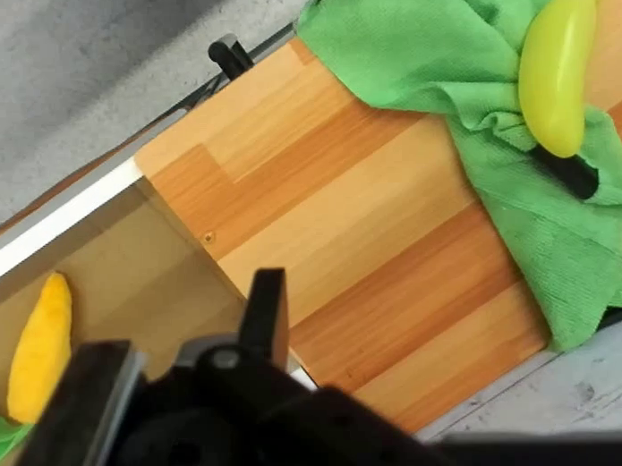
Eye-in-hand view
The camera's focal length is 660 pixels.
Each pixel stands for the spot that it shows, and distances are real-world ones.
Question: Work out how far the point at (39, 193) is from the point at (447, 410).
Answer: ~27.6 inches

Question: Checking: how far is the point at (363, 415) from my camera right now?
Answer: ~3.7 inches

Question: The point at (39, 193) — depth?
Answer: ~36.4 inches

